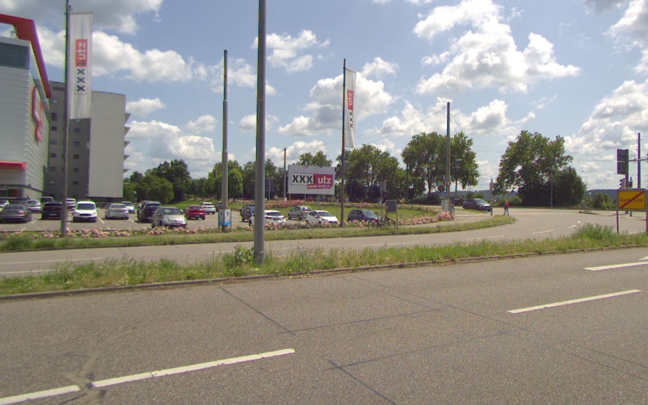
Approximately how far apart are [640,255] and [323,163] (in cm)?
6344

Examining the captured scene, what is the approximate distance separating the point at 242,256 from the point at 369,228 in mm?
16933

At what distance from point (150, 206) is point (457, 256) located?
35.9m

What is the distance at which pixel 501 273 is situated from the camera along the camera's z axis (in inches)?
323

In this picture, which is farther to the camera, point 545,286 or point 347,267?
point 347,267

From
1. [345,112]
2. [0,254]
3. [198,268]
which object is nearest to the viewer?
[198,268]

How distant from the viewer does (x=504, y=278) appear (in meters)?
7.75

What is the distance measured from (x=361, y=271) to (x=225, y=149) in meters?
19.2

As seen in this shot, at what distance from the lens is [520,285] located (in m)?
7.12

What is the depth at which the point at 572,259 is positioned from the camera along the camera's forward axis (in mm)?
9949

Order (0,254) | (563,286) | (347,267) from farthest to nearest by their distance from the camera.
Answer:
(0,254) > (347,267) > (563,286)

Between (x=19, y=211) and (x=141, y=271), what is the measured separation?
34904mm

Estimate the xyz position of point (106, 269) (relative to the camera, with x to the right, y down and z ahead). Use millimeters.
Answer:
(-3310, 984, 7186)

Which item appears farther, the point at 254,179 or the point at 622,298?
the point at 254,179

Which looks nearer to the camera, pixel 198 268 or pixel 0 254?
pixel 198 268

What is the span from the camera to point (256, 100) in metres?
8.89

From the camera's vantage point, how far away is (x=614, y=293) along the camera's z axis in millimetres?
6609

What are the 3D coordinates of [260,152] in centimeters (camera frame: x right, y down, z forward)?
(-120, -91, 884)

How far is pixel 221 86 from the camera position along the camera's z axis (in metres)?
25.9

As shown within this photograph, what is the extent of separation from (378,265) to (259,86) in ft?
13.2

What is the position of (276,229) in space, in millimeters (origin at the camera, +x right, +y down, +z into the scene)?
(-2365, 1290, 23140)

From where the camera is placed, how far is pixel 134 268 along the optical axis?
24.9 ft

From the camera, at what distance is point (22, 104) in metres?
72.0
